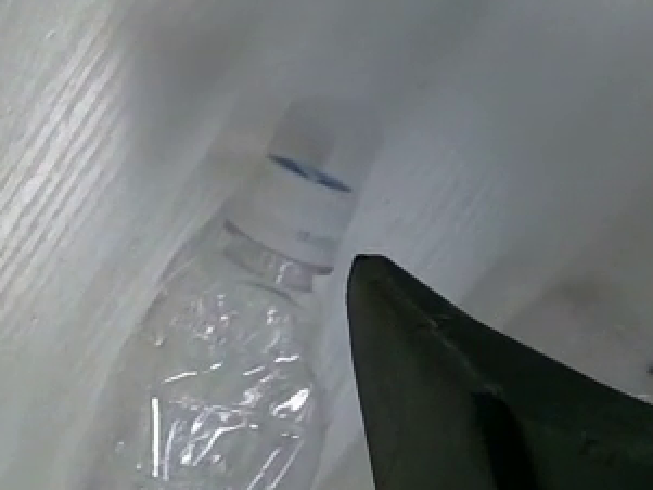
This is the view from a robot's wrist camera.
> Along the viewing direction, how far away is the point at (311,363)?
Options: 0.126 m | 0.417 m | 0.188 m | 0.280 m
0.280 m
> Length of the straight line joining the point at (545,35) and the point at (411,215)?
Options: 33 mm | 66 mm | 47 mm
66 mm
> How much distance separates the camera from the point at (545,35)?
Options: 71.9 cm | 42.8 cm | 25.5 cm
25.5 cm
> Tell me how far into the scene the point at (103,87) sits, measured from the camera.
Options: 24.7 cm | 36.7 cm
24.7 cm
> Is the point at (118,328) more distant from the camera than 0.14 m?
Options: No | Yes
Yes
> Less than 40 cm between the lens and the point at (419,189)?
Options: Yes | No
Yes
